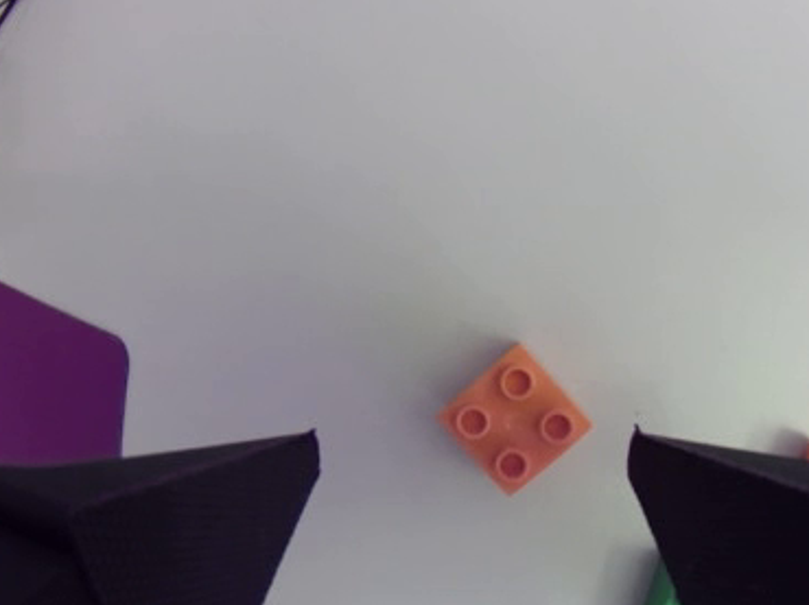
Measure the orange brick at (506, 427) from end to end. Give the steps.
True size: about 3.1 cm
Edge pixels: (472, 459), (555, 384)
Size in pixels = sqrt((555 - 472)^2 + (459 - 384)^2) = 112 px
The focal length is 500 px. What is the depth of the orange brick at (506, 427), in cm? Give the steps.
Depth = focal length * true size / size in pixels = 500 * 3.1 / 112 = 13.8 cm
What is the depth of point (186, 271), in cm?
17.2
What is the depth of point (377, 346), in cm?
15.9
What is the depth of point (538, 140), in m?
0.156
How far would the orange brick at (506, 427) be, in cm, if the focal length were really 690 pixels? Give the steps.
Depth = focal length * true size / size in pixels = 690 * 3.1 / 112 = 19.1 cm
